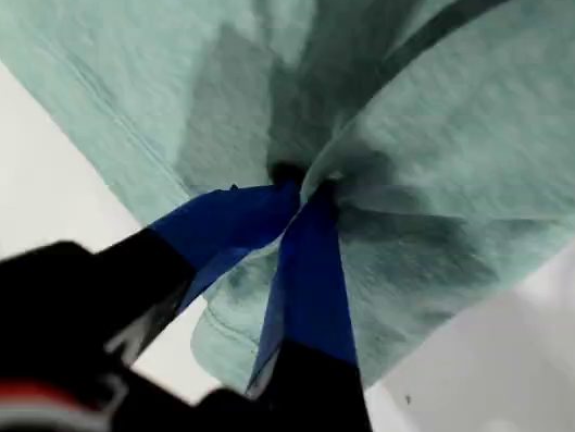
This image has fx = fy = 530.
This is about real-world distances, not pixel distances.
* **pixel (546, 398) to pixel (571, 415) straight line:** 0.8 cm.
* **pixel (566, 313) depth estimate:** 14.2 cm.
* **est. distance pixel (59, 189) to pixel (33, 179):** 1.5 cm.
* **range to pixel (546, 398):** 15.5 cm.
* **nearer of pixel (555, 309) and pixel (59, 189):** Pixel (555, 309).
